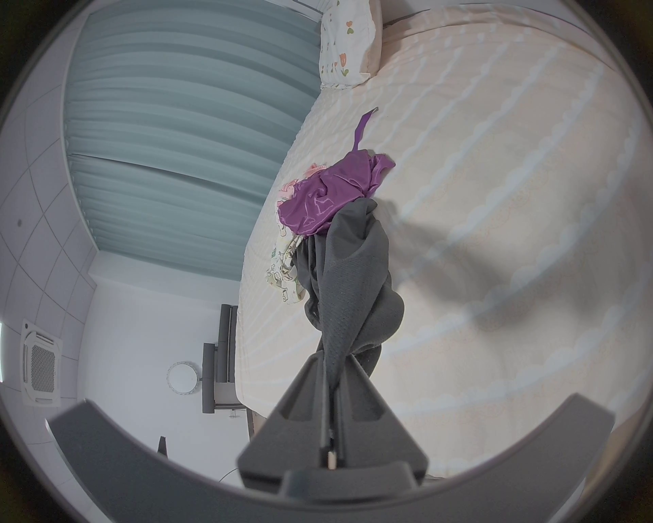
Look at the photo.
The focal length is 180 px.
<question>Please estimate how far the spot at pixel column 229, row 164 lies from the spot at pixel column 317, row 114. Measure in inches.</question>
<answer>40.7 inches</answer>
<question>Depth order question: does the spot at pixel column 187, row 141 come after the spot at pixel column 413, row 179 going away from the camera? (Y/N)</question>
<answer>Y</answer>
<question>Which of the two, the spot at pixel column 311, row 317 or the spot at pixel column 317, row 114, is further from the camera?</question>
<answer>the spot at pixel column 317, row 114</answer>
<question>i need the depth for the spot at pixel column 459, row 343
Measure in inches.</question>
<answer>5.5 inches</answer>
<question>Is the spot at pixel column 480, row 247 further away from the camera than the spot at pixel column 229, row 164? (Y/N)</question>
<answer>N</answer>
